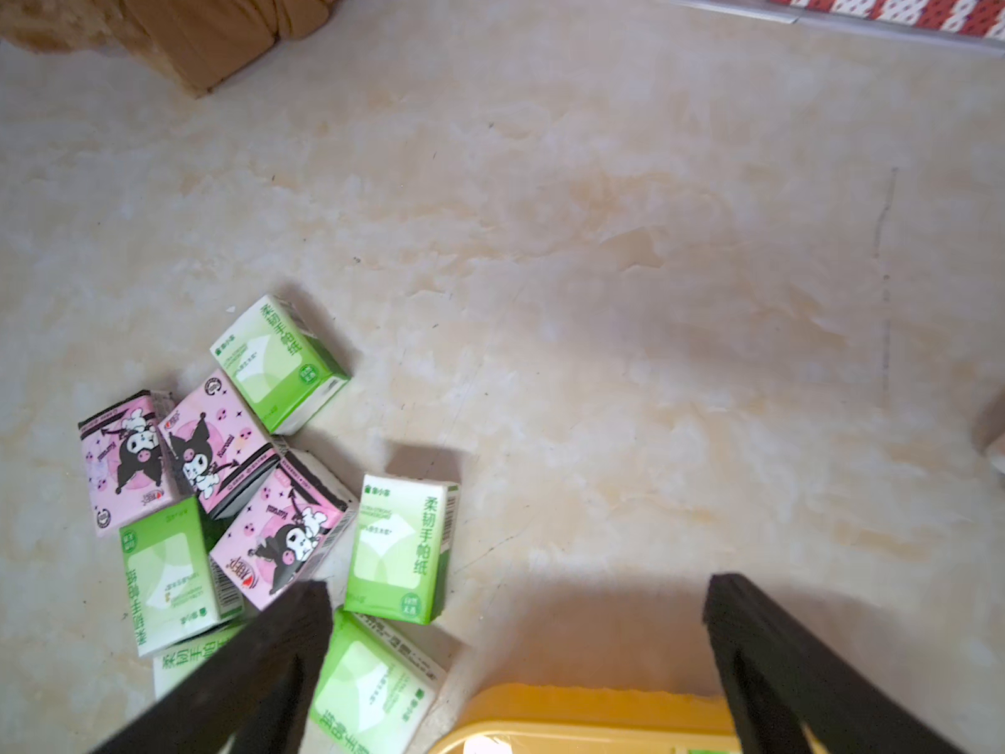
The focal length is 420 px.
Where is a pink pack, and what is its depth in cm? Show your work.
Location: (134, 485)
Edges: (123, 401), (142, 516)
Size in the image = √((142 - 123)² + (516 - 401)²) = 117 px
True size ≈ 7.3 cm
Depth = focal length × true size / size in the image = 420 × 7.3 / 117 = 26.2 cm
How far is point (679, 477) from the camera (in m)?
0.269
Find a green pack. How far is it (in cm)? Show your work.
Location: (184, 598)
Edges: (159, 512), (193, 636)
Size in the image = √((193 - 159)² + (636 - 512)²) = 129 px
True size ≈ 7.3 cm
Depth = focal length × true size / size in the image = 420 × 7.3 / 129 = 23.8 cm
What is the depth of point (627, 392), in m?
0.284
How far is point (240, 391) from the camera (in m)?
0.276
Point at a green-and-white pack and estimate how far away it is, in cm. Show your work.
Location: (276, 359)
Edges: (238, 317), (315, 412)
Size in the image = √((315 - 238)² + (412 - 317)²) = 122 px
True size ≈ 8.0 cm
Depth = focal length × true size / size in the image = 420 × 8.0 / 122 = 27.5 cm
